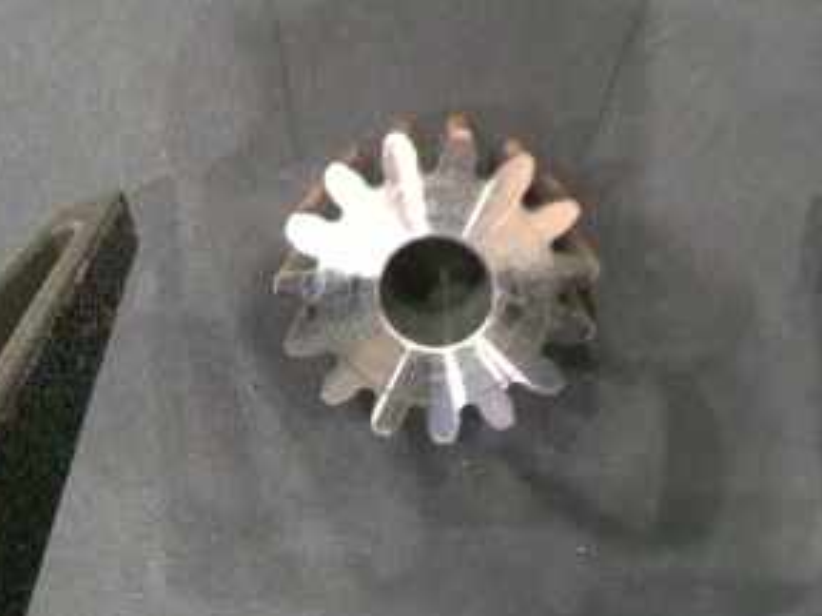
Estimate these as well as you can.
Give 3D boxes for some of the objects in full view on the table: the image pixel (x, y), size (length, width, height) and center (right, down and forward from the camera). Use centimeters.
1. silver metal gear: [438, 283], [4.0, 4.0, 2.5], [0.4, -0.6, 13.2] cm

